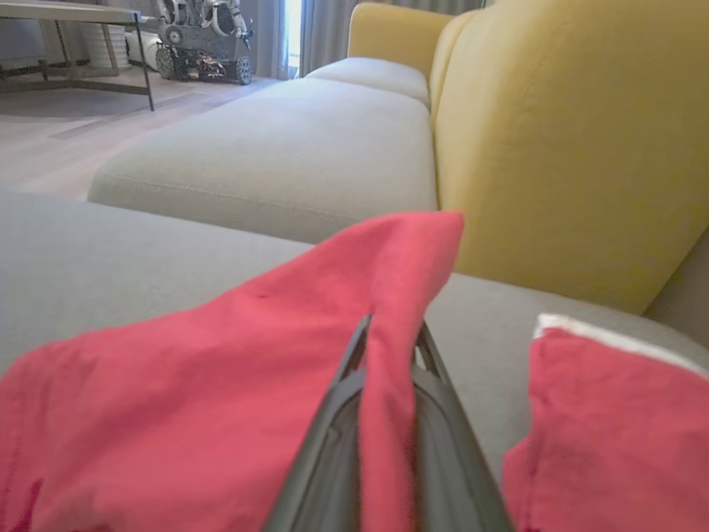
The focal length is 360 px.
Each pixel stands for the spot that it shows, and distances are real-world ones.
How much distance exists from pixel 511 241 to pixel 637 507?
0.367 m

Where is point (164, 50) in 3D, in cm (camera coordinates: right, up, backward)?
(-141.4, 160.5, -292.3)

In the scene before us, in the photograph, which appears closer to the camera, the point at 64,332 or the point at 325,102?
the point at 64,332

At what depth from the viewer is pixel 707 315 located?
399 millimetres

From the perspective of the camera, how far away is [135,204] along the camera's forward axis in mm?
568

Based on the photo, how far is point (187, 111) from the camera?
2.228 metres

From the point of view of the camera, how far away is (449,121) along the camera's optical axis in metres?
0.820

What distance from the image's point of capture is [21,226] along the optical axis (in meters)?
0.352

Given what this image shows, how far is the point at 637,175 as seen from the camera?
39.0cm

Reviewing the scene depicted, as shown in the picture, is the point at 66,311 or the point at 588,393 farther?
the point at 66,311

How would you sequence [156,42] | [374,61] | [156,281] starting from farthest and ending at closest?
1. [156,42]
2. [374,61]
3. [156,281]

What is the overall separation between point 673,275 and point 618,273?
0.273 feet

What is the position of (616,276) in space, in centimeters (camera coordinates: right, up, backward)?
(35.5, -1.3, -46.1)

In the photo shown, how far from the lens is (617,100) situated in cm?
36.0

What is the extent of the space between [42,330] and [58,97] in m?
2.601

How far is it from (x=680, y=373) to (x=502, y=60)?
39.9cm

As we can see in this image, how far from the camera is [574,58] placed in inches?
14.13

